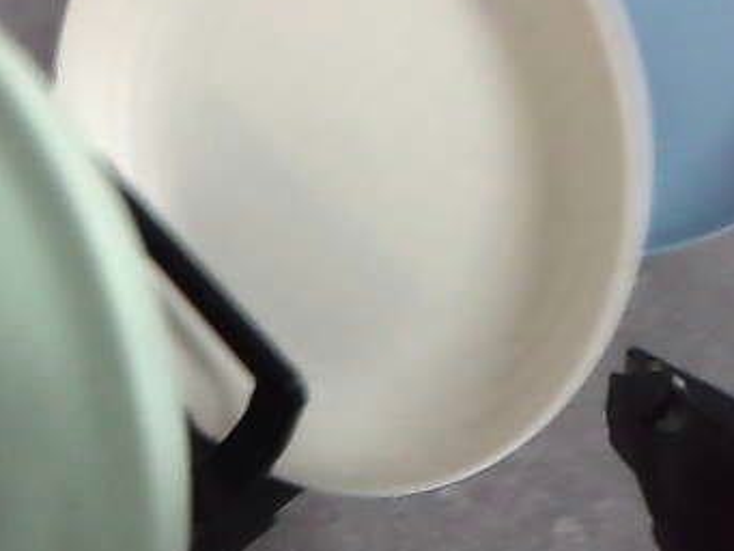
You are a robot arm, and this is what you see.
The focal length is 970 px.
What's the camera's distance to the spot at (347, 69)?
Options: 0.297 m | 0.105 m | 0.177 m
0.297 m

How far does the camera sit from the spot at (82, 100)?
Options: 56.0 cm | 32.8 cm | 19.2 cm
32.8 cm

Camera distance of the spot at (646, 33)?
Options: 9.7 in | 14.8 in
14.8 in

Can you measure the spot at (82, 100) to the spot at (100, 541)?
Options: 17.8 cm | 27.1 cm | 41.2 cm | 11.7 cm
17.8 cm

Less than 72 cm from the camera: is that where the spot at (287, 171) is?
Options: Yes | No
Yes

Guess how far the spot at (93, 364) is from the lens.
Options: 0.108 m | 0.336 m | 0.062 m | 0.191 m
0.191 m

